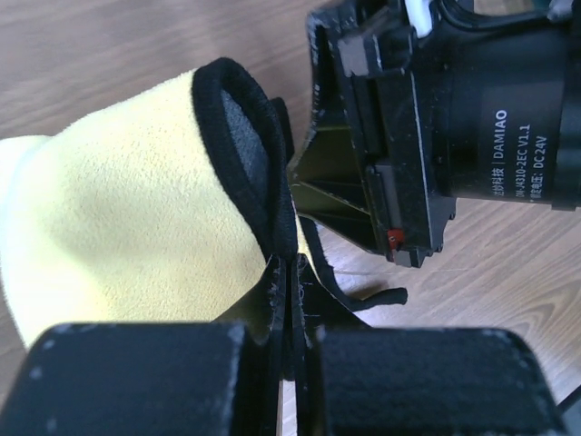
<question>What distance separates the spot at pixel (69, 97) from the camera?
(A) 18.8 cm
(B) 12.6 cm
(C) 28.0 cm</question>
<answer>(A) 18.8 cm</answer>
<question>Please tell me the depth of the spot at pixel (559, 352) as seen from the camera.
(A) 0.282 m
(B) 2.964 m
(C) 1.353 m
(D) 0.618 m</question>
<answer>(A) 0.282 m</answer>
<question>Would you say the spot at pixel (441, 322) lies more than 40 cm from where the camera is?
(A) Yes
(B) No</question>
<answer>(B) No</answer>
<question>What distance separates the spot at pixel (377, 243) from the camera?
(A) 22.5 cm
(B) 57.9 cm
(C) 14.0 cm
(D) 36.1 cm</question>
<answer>(C) 14.0 cm</answer>
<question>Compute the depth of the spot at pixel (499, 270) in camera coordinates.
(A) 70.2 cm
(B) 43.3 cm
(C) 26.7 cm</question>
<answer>(C) 26.7 cm</answer>
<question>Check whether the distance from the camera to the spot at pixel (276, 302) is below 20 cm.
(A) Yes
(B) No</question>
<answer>(A) Yes</answer>
